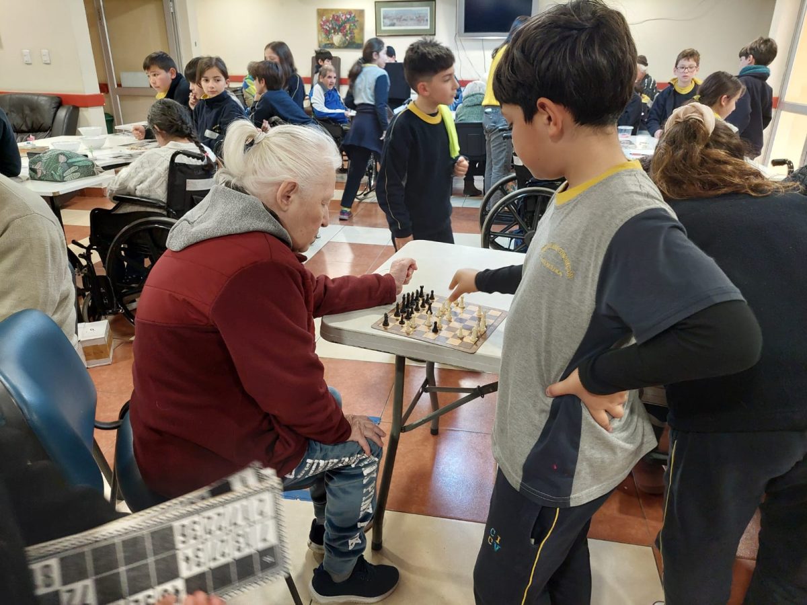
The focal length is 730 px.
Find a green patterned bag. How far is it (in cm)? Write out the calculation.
Location: (60, 166)
Edges: (28, 166), (101, 169)
Span in pixels = sqrt((101 - 28)^2 + (169 - 166)^2) = 73 px
Real span ≈ 36.5 cm
Depth = focal length * real span / span in pixels = 730 * 36.5 / 73 = 365.0 cm
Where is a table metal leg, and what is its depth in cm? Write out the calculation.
Location: (389, 452)
Edges: (376, 548), (403, 356)
Span in pixels = sqrt((403 - 376)^2 + (548 - 356)^2) = 194 px
Real span ≈ 63.0 cm
Depth = focal length * real span / span in pixels = 730 * 63.0 / 194 = 237.1 cm
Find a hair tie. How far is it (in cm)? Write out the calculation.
Location: (693, 114)
Edges: (667, 118), (713, 115)
Span in pixels = sqrt((713 - 667)^2 + (118 - 115)^2) = 46 px
Real span ≈ 12.0 cm
Depth = focal length * real span / span in pixels = 730 * 12.0 / 46 = 190.4 cm
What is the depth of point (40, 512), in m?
1.115
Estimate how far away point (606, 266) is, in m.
1.441
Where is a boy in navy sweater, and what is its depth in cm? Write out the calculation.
Location: (422, 150)
Edges: (414, 238), (432, 40)
Span in pixels = sqrt((432 - 414)^2 + (238 - 40)^2) = 199 px
Real span ≈ 89.7 cm
Depth = focal length * real span / span in pixels = 730 * 89.7 / 199 = 329.1 cm
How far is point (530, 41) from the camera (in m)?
1.452
